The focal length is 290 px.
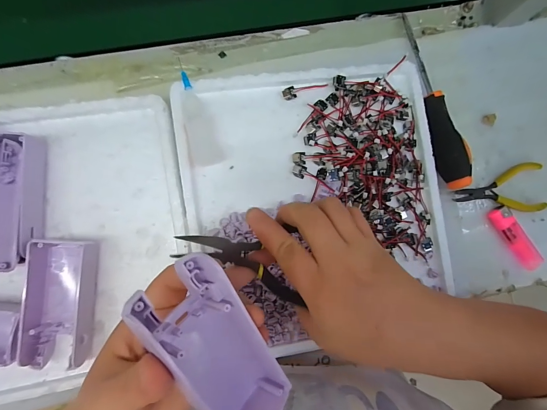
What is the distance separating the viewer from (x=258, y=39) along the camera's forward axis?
323mm

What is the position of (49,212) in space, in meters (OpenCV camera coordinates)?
(-0.203, 0.008, 0.279)

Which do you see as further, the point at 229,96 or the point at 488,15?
the point at 488,15

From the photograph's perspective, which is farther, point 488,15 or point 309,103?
point 488,15

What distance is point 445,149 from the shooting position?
0.962 ft

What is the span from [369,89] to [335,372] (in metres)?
0.272

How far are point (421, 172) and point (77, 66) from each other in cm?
36.4

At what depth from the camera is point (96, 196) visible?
28.0cm

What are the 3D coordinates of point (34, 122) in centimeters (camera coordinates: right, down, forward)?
(-21.8, -7.4, 28.4)

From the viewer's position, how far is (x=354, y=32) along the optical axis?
1.084 ft

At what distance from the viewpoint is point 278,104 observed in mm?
298

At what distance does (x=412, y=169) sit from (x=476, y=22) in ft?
0.657

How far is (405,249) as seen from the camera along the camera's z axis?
290mm

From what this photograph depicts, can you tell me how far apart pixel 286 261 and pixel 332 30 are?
0.275 meters

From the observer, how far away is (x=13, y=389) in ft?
0.861

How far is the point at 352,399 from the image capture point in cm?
19.7

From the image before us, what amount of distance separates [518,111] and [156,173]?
396 mm

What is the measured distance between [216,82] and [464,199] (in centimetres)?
28.9

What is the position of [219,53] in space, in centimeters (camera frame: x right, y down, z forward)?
(-5.6, -16.0, 32.1)

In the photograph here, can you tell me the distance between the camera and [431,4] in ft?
1.112
